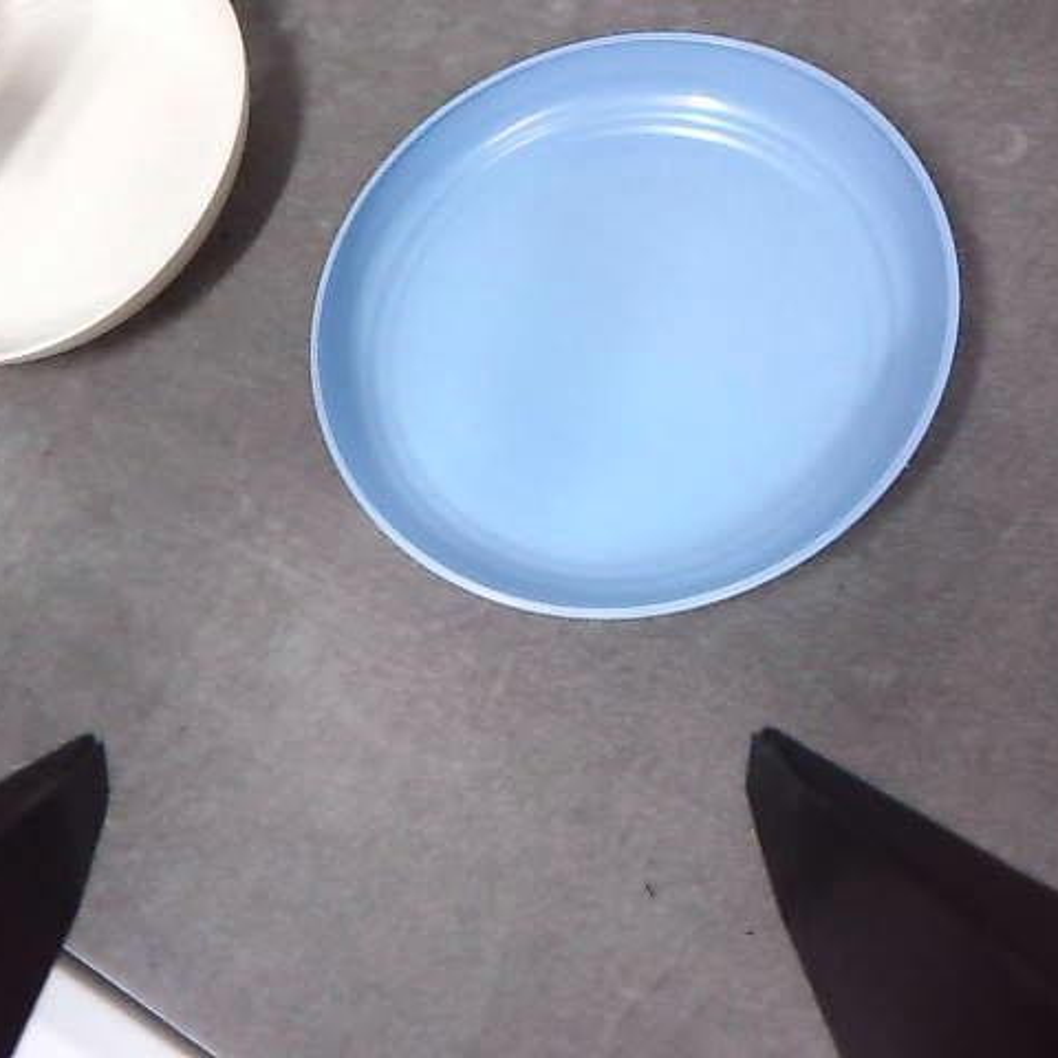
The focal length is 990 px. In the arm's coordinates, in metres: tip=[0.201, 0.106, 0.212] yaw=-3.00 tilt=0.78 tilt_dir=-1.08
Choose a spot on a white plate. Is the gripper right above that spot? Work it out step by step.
White plate: pixel (69, 181)
Spot straight below the gripper: (635, 839)
Offset right in the image ≈ -0.209 m
Offset up in the image ≈ 0.258 m
Image right, in the arm's axes = (cos(yaw), sin(yaw)) = (cos(-3.00), sin(-3.00)) = (-0.990, -0.141)
Image up, in the arm's axes = (-sin(yaw), cos(yaw)) = (0.141, -0.990)
Move = offset right * image right + offset up * image up = -0.209 * (-0.990, -0.141) + 0.258 * (0.141, -0.990) = (0.243, -0.226) m
New position = tip + move = (0.201, 0.106) + (0.243, -0.226) = (0.444, -0.120) m
Distance to move = sqrt(0.243^2 + (-0.226)^2) = 0.332 m
Lined up (within 0.02 m)? 0.332 >= 0.02, so no
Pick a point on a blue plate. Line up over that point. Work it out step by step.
Blue plate: pixel (638, 320)
Spot straight below the gripper: (635, 839)
Offset right in the image ≈ 0.013 m
Offset up in the image ≈ 0.167 m
Image right, in the arm's axes = (cos(yaw), sin(yaw)) = (cos(-3.00), sin(-3.00)) = (-0.990, -0.141)
Image up, in the arm's axes = (-sin(yaw), cos(yaw)) = (0.141, -0.990)
Move = offset right * image right + offset up * image up = 0.013 * (-0.990, -0.141) + 0.167 * (0.141, -0.990) = (0.011, -0.167) m
New position = tip + move = (0.201, 0.106) + (0.011, -0.167) = (0.212, -0.061) m
Distance to move = sqrt(0.011^2 + (-0.167)^2) = 0.167 m
Already lined up (within 0.02 m)? 0.167 >= 0.02, so no
